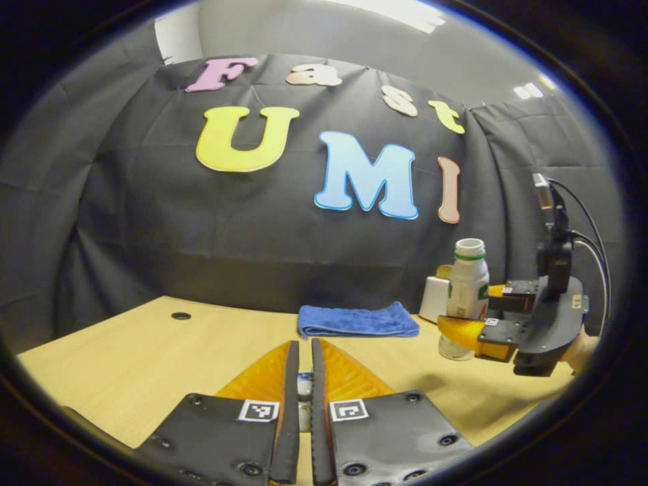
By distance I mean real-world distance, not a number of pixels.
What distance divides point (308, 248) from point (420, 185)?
0.522 meters

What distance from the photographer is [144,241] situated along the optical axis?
54.7 centimetres

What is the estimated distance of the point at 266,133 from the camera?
0.656 metres

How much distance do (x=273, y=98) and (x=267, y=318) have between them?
936 millimetres

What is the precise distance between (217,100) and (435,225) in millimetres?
1049

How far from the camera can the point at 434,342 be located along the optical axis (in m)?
0.480

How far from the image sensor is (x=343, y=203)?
2.288ft

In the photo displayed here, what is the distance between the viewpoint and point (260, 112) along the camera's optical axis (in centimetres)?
66.1

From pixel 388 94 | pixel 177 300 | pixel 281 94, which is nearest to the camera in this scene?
pixel 177 300

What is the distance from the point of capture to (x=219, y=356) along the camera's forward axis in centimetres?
33.6

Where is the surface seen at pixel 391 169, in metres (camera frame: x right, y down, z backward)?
(0.257, -0.312, -0.739)

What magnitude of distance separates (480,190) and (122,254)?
157.2cm

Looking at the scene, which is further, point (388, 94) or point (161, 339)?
point (388, 94)

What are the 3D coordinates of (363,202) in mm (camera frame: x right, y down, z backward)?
(135, -153, -710)

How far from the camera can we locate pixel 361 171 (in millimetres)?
715

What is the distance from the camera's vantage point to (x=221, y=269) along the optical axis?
0.623 m

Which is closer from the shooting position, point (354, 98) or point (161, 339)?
point (161, 339)

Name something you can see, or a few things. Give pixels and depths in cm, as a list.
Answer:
- folded blue cloth (357, 320): 58.0 cm
- teapot lid (304, 383): 6.7 cm
